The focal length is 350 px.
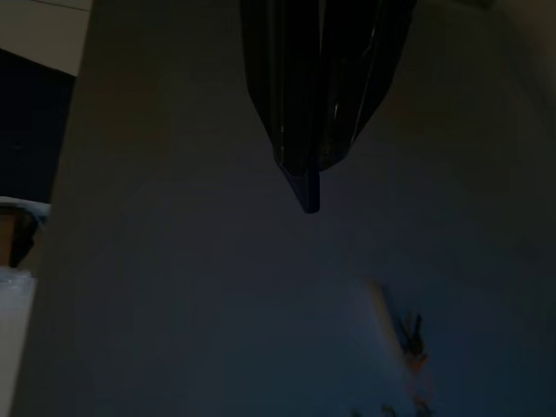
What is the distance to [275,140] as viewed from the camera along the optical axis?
85mm
